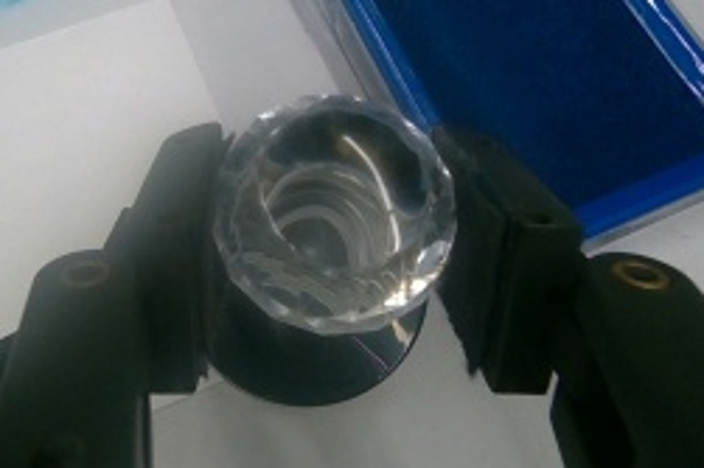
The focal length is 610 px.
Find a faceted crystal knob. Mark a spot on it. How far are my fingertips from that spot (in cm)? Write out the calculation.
Where the fingertips would meet: at (324, 192), depth ~ 11.2 cm
Faceted crystal knob: at (332, 189), depth ~ 8.8 cm
Forward = object depth - fingertip depth = 8.8 - 11.2 = -2.4 cm
Right of the fingertips ~ -0.1 cm
Down from the fingertips ~ -0.2 cm
Distance = sqrt(forward**2 + right**2 + down**2) = sqrt((-2.4)**2 + (-0.1)**2 + (-0.2)**2) = 2.4 cm
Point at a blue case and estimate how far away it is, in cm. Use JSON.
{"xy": [506, 23], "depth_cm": 16.4}
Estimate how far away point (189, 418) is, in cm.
13.6
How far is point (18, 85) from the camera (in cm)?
16.6
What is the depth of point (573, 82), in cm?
15.8
